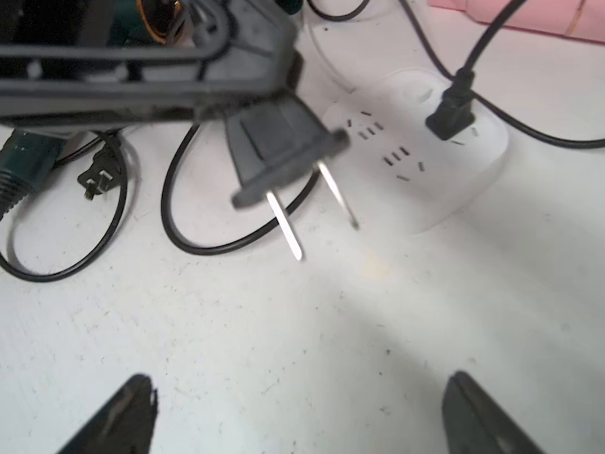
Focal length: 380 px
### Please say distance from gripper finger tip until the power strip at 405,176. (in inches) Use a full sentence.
The power strip at 405,176 is located 5.9 inches from the end effector's fingertips.

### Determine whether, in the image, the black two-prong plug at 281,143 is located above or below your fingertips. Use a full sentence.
The black two-prong plug at 281,143 appears above the fingertips in the image.

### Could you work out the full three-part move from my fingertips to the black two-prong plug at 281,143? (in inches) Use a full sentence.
The TCP reaches the black two-prong plug at 281,143 after a tool-frame translation of 0.2 inches to the left, 2.3 inches up and 0.4 inches forward.

